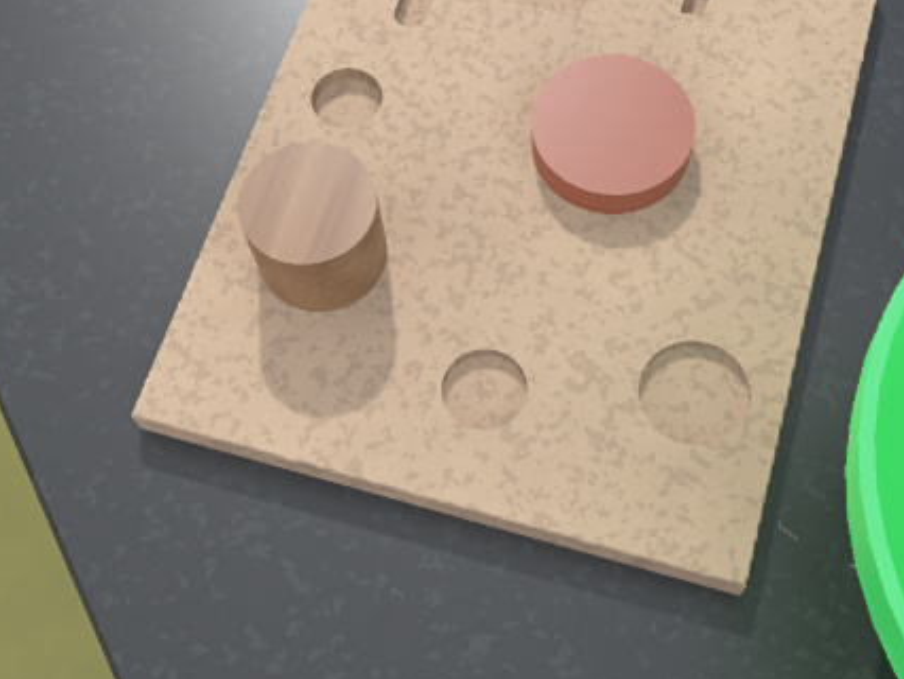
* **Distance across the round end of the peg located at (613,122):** 4.6 cm
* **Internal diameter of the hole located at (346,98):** 2.1 cm
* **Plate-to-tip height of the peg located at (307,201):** 2.9 cm
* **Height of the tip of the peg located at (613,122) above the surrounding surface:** 1.1 cm
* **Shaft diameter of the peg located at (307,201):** 3.6 cm
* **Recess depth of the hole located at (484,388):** 0.4 cm
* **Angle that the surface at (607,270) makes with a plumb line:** 90 degrees
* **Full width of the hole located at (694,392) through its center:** 3.0 cm
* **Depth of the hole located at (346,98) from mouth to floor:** 0.6 cm
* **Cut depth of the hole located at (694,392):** 0.4 cm
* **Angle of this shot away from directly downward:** 23 degrees
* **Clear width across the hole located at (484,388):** 2.3 cm
